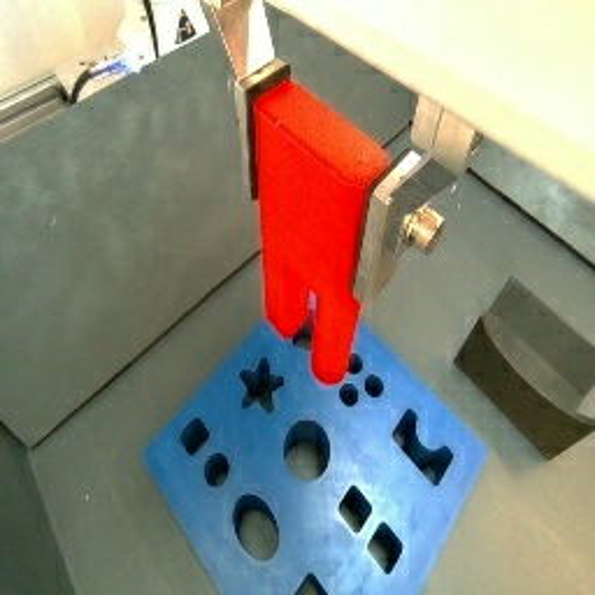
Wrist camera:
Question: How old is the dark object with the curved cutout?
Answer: I can't tell from the photo.

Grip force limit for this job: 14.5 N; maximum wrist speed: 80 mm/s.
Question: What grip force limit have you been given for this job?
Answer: 14.5 N

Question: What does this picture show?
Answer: A gripper is holding a red two-pronged piece above a blue board with variously shaped holes, with a dark block with a curved cutout off to the right.

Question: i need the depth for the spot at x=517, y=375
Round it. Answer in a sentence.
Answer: In this image, the depth of the spot at x=517, y=375 is roughly 36 cm.

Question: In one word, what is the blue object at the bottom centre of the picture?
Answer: Board

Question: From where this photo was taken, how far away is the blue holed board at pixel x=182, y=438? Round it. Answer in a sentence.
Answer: The depth at the blue holed board at pixel x=182, y=438 is 34 cm.

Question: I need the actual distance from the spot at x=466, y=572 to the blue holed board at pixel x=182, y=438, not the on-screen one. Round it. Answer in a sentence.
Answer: The actual distance between the spot at x=466, y=572 and the blue holed board at pixel x=182, y=438 is close to 28 cm.

